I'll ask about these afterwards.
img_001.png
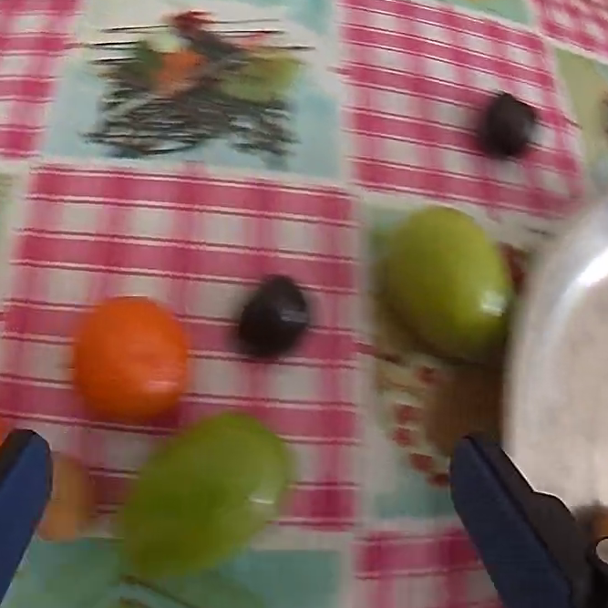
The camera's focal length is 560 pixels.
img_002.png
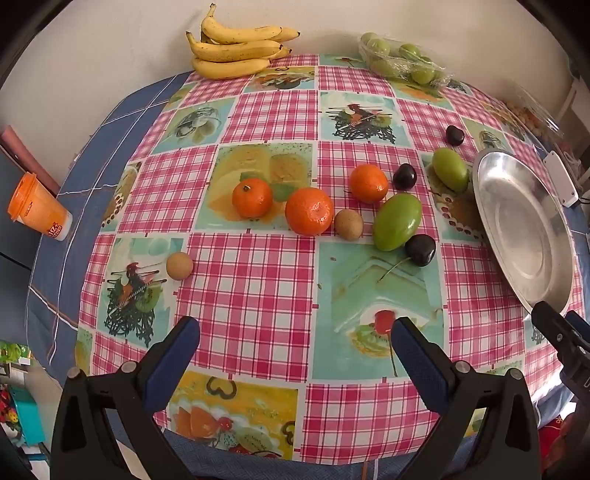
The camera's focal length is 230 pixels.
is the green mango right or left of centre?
right
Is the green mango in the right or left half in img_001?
left
